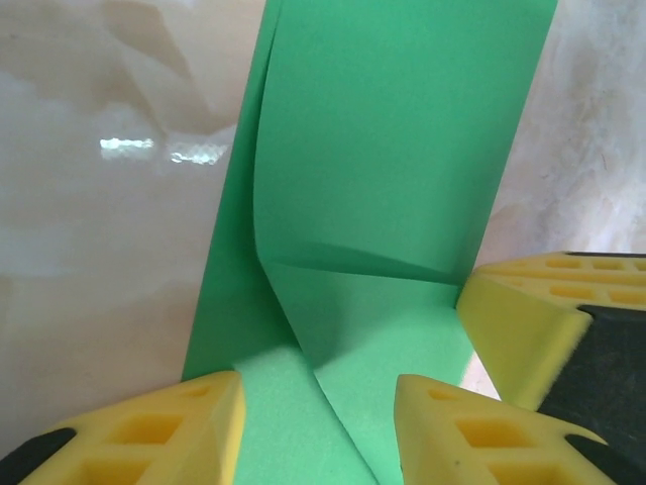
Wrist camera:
How far away along the pointing direction is the sheet at x=404, y=152 from the gripper fingertips in mm? Tell me briefly.
39 millimeters along the approach axis.
How far must I translate sideways so my jaws align with the sheet at x=404, y=152 in mm? Tell me briefly.
23 millimeters to the right or so.
How much up or down, in tool terms, separates the jaws' aim from the sheet at x=404, y=152 in mm? Answer in a sentence.
I'd say 48 millimeters up.
